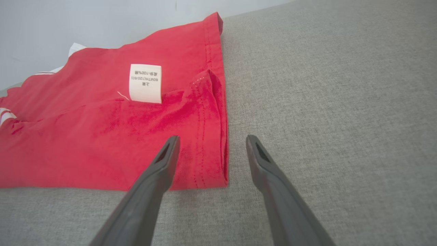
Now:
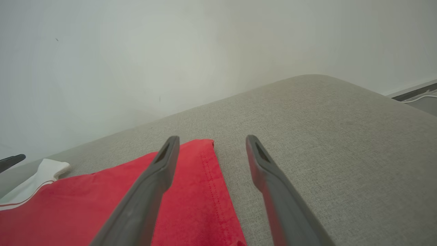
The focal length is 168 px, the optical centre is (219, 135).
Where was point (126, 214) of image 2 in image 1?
on the gripper
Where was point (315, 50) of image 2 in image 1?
out of view
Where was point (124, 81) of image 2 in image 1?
out of view
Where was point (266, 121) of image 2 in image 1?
[337, 40]
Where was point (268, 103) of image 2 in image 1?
[339, 13]
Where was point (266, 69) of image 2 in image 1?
out of view
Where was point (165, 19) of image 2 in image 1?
out of view
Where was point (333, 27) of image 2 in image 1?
out of view
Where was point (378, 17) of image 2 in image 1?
out of view
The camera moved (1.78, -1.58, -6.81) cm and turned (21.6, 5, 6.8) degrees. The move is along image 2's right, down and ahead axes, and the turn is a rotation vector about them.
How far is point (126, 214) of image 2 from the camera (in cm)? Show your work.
Same point in image 1: it moves with the camera, so can't triangulate
Depth by eye ≈ 6.0 cm
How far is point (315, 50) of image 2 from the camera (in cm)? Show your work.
Same point in image 1: out of view, so can't triangulate
Depth by eye ≈ 48.5 cm
